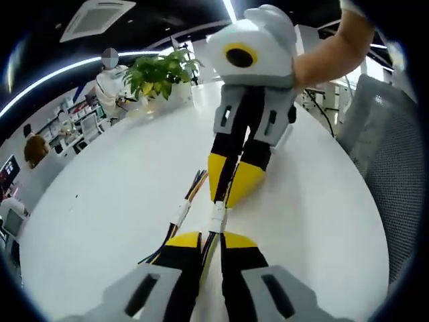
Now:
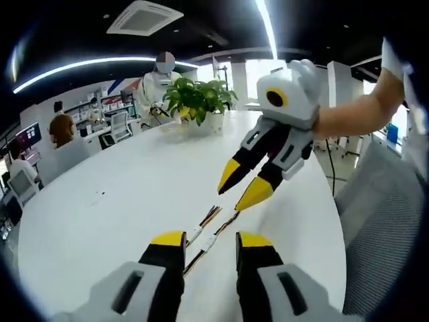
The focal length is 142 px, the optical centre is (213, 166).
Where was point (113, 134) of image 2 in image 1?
[86, 139]
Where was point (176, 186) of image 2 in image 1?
[150, 162]
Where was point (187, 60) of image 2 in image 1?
[146, 48]
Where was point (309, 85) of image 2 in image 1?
moved
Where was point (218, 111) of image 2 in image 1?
[184, 81]
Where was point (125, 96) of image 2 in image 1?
[90, 99]
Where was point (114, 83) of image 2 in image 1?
[78, 90]
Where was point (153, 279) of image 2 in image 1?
on the gripper
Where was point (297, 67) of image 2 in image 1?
moved
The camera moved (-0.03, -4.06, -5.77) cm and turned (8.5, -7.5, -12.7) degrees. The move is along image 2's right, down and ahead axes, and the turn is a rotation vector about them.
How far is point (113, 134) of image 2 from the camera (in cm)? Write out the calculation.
Match in image 1: (86, 139)
Lens distortion: too large to triangulate
Depth by eye ≈ 238.0 cm
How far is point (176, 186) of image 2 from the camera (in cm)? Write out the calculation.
Match in image 1: (150, 162)
Lens distortion: too large to triangulate
Depth by eye ≈ 35.0 cm
